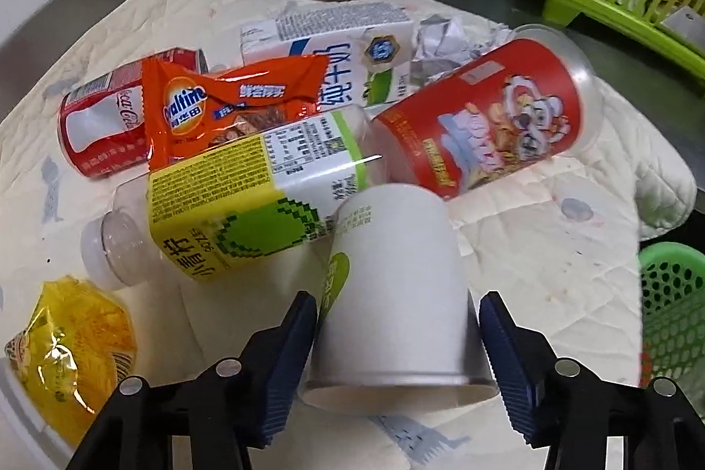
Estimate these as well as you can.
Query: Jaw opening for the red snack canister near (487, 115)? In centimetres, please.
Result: 6.2
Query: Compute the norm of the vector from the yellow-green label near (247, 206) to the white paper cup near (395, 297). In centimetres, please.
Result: 7.4
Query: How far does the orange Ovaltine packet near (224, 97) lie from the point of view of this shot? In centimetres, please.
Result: 15.8
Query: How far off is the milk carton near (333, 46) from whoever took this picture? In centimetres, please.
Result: 19.0
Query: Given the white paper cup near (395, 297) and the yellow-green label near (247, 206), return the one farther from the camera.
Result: yellow-green label
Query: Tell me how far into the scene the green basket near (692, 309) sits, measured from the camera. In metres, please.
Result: 0.318
